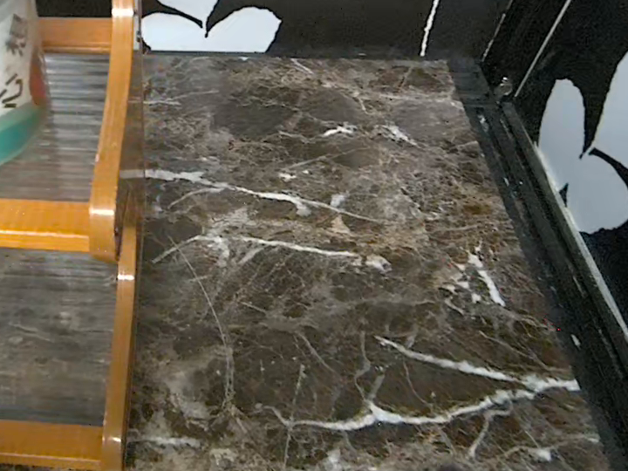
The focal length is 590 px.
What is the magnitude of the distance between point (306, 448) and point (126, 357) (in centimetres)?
11.6

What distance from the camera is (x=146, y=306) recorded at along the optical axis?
39.0cm

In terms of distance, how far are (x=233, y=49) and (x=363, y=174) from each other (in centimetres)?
19.9

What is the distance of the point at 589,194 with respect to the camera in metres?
0.562

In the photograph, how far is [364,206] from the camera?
1.577 ft

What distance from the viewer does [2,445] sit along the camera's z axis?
298mm

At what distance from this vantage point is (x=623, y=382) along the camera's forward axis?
0.486m

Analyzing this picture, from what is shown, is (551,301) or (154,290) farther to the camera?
(551,301)

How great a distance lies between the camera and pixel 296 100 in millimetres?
535

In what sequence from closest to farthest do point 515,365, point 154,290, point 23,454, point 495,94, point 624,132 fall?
point 23,454
point 154,290
point 515,365
point 624,132
point 495,94

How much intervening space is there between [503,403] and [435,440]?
51mm

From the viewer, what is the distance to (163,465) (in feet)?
1.116

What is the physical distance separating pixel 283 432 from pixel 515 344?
6.45 inches

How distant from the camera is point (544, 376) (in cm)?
43.0

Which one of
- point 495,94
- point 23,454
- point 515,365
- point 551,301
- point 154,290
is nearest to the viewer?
point 23,454

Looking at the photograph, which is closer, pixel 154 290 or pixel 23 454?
pixel 23 454

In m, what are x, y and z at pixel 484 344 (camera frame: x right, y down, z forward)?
(0.098, 0.062, 0.434)

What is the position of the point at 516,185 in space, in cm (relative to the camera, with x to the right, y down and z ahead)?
(15.3, -4.3, 55.1)

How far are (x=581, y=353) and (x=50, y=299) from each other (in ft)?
1.159

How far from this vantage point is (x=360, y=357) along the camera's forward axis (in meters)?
0.407

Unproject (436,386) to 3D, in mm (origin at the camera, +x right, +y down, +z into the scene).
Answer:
(65, 83, 409)

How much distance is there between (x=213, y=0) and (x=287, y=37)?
0.283 ft
